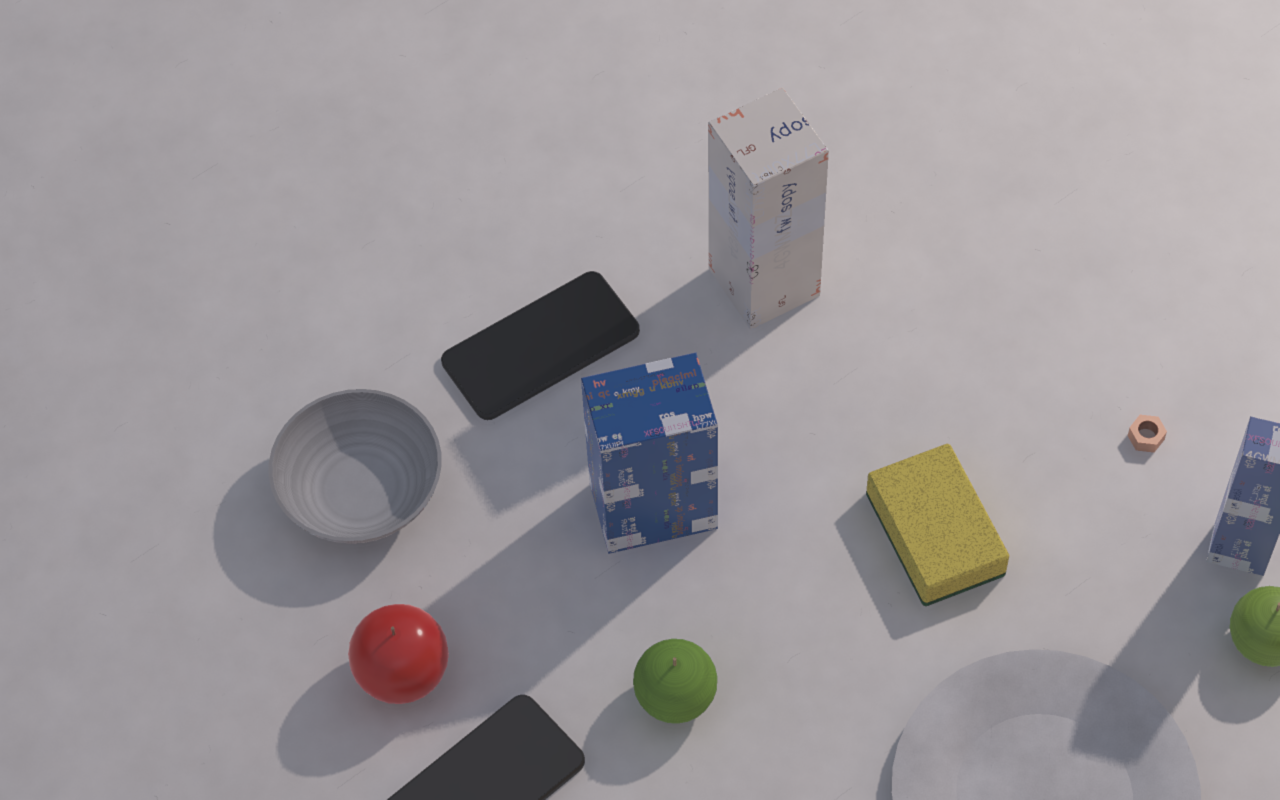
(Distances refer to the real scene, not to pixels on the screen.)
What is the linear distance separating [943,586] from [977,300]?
0.279 metres

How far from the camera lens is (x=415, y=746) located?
2107mm

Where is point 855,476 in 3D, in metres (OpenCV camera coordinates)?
(0.171, 0.061, 2.215)

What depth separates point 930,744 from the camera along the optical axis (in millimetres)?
2086

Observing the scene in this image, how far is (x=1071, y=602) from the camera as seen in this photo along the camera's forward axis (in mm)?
2155

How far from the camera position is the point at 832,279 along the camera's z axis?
230.8 centimetres

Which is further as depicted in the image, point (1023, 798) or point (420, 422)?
point (420, 422)

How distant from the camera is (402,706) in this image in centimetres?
212.4

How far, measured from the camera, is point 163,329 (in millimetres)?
2299

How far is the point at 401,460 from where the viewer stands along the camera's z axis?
2225 mm

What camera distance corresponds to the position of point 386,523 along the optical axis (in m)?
2.194

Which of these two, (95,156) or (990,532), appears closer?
(990,532)

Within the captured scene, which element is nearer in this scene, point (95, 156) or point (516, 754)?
point (516, 754)

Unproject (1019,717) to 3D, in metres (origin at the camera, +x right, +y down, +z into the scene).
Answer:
(0.286, 0.239, 2.103)

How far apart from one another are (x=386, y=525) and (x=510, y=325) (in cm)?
20.6

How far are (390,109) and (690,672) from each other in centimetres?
61.7

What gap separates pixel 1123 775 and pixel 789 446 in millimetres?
374
